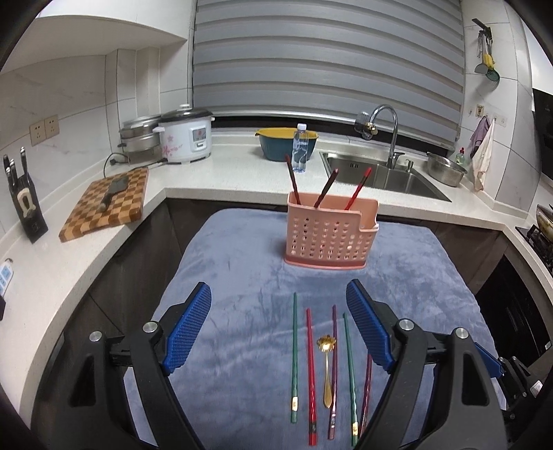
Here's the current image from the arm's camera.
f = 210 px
The distance from the camera to the grey-blue plush cloth @ x=242, y=249 is 0.486 meters.
By my estimate, the red chopstick @ x=310, y=377 is 0.245 meters from the camera.
The depth of the purple chopstick @ x=334, y=373 is 0.246 meters.
The distance from the camera to the checkered cutting board @ x=125, y=209 is 0.465 meters.
Looking at the white rice cooker @ x=184, y=137 and the pink perforated utensil holder @ x=331, y=235, the one further back is the white rice cooker.
From where the picture was taken, the surface at x=320, y=274 is about 0.425 meters away.
